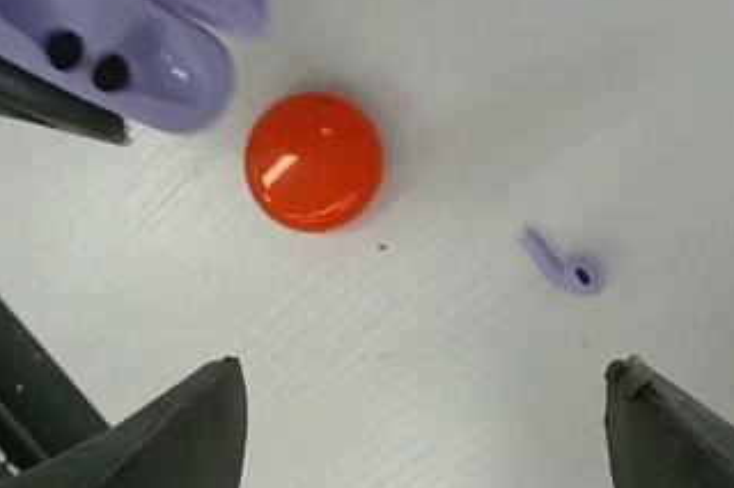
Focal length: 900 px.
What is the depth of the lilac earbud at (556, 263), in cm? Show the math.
Physical span ≈ 3.1 cm
Opposite edges: (523, 247), (601, 286)
Apparent span = √((601 − 523)² + (286 − 247)²) = 87 px
Distance from the camera = focal length × physical span / apparent span = 900 × 3.1 / 87 = 32.1 cm
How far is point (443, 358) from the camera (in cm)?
32.9
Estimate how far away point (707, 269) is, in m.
0.32
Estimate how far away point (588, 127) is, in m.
0.31
